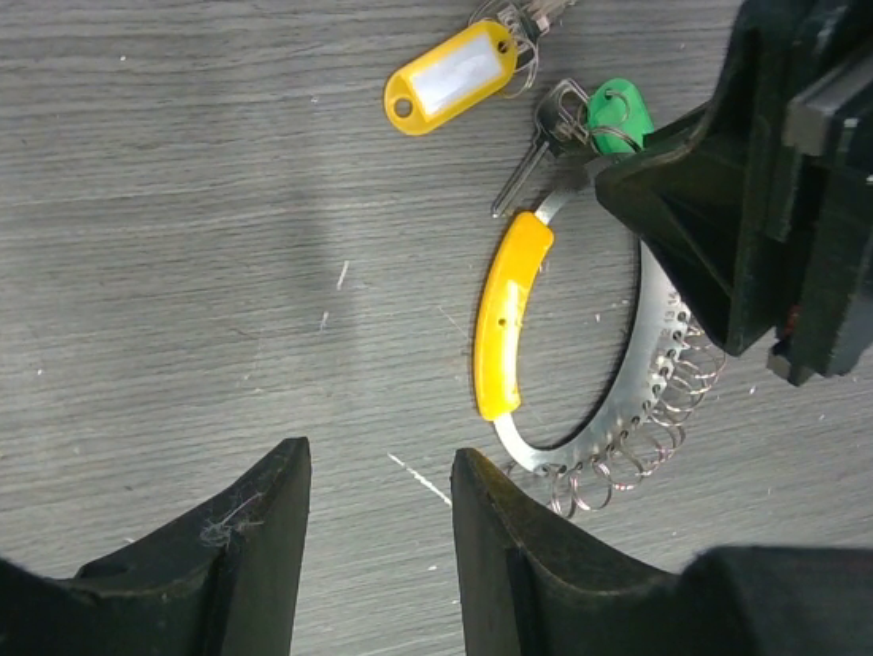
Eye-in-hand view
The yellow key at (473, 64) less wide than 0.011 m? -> Nope.
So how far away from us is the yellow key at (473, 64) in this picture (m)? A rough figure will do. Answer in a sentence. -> I'd say 0.21 m.
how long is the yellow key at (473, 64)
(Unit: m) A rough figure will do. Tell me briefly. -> About 0.05 m.
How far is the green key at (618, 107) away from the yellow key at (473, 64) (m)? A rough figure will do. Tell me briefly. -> Estimated: 0.06 m.
